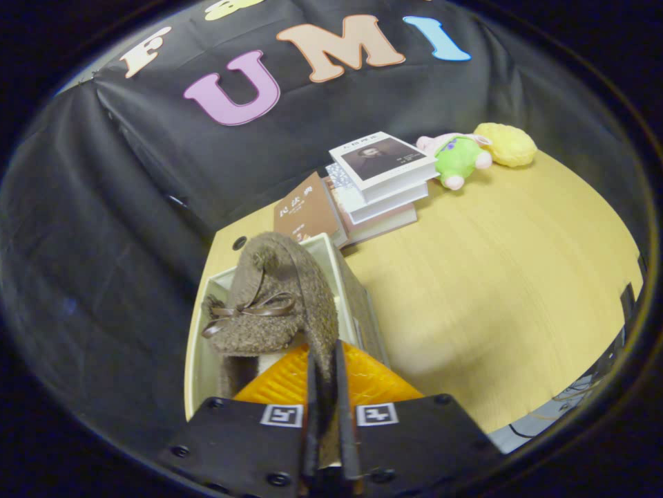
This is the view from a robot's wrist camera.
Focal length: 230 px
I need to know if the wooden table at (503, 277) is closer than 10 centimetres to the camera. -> no
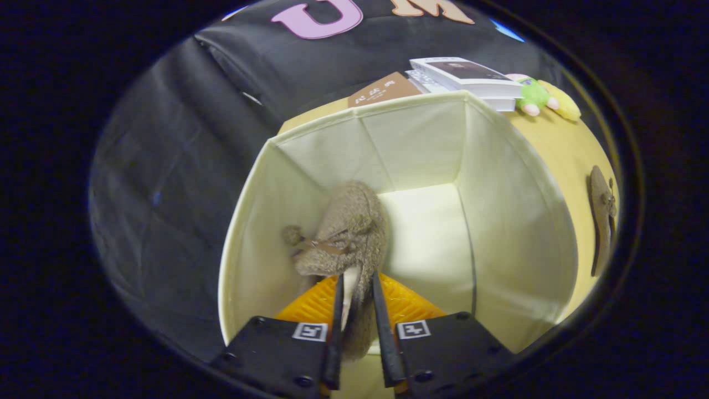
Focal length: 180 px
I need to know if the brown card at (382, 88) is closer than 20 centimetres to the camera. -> no
